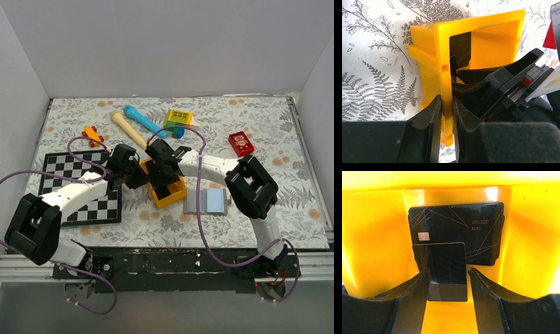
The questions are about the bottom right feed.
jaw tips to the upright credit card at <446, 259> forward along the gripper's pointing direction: 0.3 inches
